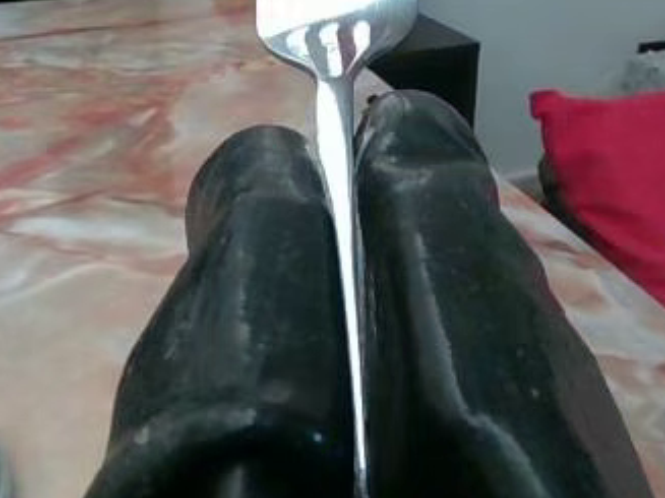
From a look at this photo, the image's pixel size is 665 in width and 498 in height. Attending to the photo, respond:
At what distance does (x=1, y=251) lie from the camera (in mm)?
361

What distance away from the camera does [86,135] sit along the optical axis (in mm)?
483

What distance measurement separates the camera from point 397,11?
0.113m

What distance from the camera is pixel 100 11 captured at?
0.781m

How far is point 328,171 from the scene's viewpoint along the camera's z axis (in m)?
0.095

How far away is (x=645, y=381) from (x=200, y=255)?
256 mm

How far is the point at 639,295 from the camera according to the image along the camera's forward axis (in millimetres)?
340

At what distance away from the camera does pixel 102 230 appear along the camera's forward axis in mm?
377

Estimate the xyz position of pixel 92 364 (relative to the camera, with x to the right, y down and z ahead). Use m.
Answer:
(-0.087, 0.041, 0.290)

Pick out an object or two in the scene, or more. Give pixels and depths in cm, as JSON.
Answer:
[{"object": "fork", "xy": [334, 7], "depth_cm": 11.4}]

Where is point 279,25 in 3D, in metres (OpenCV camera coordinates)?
(-0.008, -0.032, 0.115)

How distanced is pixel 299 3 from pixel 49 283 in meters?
0.255

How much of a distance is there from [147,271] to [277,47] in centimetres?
24.6

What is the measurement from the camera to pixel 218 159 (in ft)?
0.297
